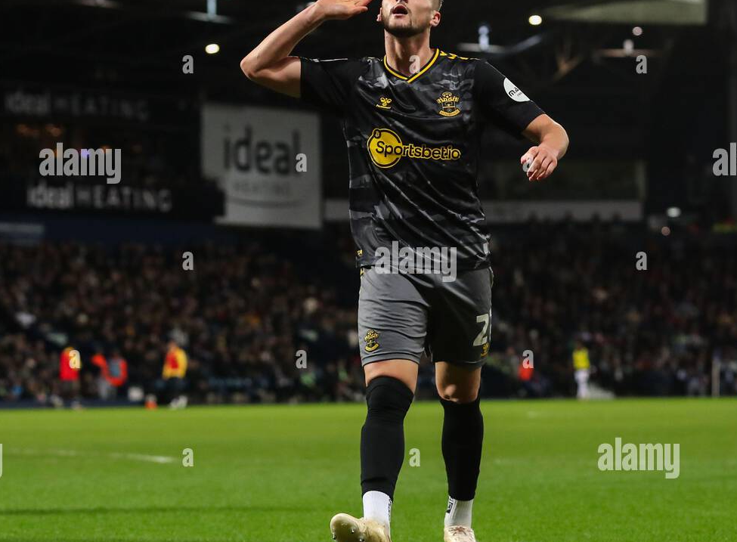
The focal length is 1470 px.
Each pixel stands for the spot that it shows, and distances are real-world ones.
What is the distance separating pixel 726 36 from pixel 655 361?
11.5m

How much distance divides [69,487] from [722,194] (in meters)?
43.5

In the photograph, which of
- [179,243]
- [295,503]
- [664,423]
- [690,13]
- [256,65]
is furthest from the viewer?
[179,243]

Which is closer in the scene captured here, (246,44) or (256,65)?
(256,65)

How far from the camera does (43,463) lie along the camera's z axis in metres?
15.8

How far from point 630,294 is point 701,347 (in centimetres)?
367

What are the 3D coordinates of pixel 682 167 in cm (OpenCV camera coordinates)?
(1184, -390, 5520)

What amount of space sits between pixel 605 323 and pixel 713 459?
108 ft

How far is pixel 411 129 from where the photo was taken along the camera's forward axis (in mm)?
6415

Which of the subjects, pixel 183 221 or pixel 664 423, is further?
pixel 183 221

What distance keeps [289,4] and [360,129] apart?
1364 inches

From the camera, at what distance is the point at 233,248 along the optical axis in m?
47.8

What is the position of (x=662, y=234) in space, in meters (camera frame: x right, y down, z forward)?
(10.63, -1.31, 52.97)

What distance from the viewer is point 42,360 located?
38065mm

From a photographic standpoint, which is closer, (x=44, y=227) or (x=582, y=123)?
(x=44, y=227)

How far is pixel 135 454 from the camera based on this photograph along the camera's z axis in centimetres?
1717

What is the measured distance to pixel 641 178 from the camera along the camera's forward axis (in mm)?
54615

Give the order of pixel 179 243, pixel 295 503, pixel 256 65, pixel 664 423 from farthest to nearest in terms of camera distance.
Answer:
pixel 179 243
pixel 664 423
pixel 295 503
pixel 256 65

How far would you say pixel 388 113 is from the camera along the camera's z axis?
6.43 m

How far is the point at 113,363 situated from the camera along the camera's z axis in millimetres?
37032

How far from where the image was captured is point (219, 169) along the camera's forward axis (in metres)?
45.5

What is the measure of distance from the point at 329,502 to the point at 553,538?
2936 millimetres

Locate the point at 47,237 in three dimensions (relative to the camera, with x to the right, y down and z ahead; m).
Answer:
(-9.77, -1.01, 45.27)
